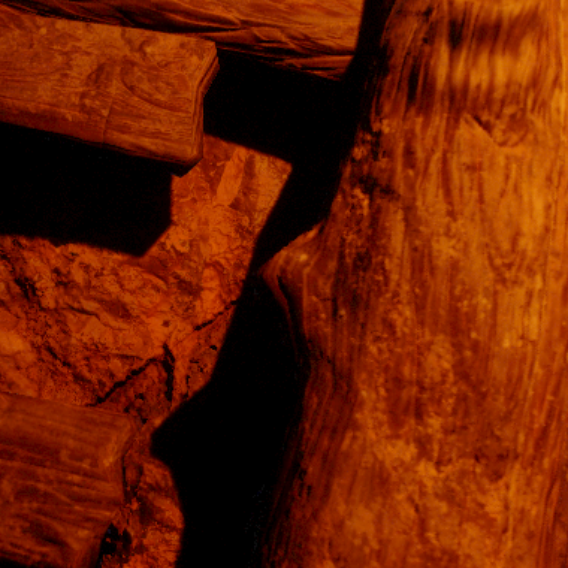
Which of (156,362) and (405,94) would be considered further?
(156,362)

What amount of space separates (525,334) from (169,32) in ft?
2.82

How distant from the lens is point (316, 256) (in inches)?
25.2

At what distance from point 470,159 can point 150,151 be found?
54 cm

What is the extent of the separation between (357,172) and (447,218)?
136 mm

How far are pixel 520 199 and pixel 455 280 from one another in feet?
0.40

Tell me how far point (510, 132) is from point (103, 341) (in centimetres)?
85

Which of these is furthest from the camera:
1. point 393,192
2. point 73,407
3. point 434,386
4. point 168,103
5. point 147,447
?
point 147,447

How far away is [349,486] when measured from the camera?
0.49 metres

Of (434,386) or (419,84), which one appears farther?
(419,84)

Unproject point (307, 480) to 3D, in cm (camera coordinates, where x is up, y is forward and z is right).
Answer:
(-22, 52, 2)

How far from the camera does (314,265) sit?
63 cm

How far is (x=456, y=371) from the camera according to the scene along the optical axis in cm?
53

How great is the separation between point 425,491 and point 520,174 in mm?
372

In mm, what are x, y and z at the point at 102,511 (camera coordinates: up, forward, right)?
(-346, 664, -275)

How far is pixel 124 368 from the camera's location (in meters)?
1.03

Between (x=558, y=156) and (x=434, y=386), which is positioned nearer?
(x=434, y=386)

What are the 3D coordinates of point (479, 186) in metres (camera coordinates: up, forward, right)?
(0.11, 0.59, 0.22)

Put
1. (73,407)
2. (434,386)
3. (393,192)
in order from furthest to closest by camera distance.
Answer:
(73,407) > (393,192) > (434,386)

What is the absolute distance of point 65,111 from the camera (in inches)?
34.1

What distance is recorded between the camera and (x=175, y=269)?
3.50 feet

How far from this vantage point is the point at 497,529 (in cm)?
48

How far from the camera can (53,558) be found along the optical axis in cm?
63
